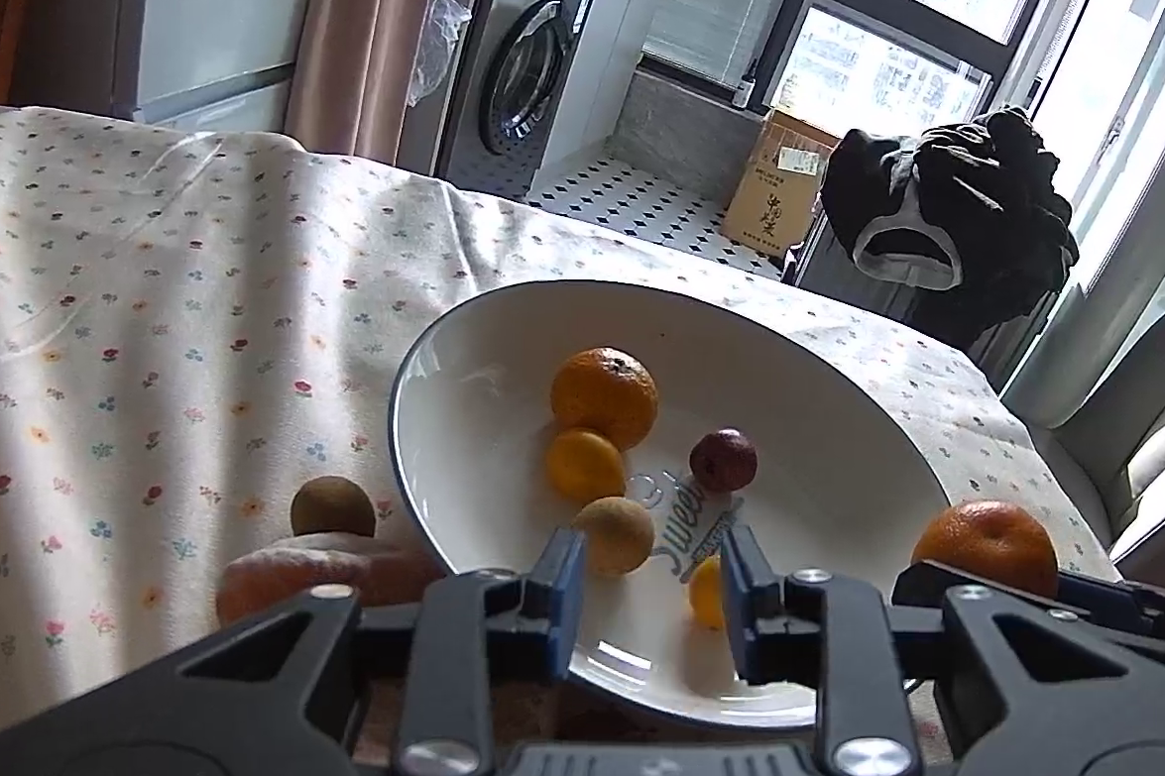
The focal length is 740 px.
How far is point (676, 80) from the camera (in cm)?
267.4
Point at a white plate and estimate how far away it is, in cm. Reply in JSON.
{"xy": [844, 496], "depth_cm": 29.0}
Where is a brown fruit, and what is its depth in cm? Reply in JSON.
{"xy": [723, 460], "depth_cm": 27.1}
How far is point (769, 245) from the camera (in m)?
2.439
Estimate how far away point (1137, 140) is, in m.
1.175
